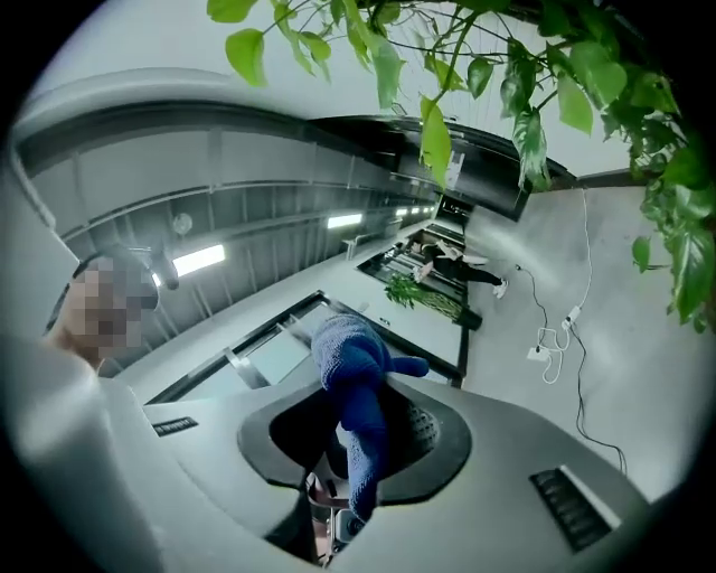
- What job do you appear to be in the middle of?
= I seem to be handling a soft blue item, possibly a cloth, though the exact goal isn't clear.
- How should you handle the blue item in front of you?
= It looks soft and floppy, so grip a bunched part firmly and move it slowly so the loose ends don't snag.
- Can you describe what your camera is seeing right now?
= A fisheye view of an indoor space shows a bunched blue textured item at a dark-rimmed opening in a pale surface, with a person whose face is blurred on the left, green leaves at the top, and another person, a potted plant and cables on the floor in the background.
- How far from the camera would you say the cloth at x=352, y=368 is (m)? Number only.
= 0.08
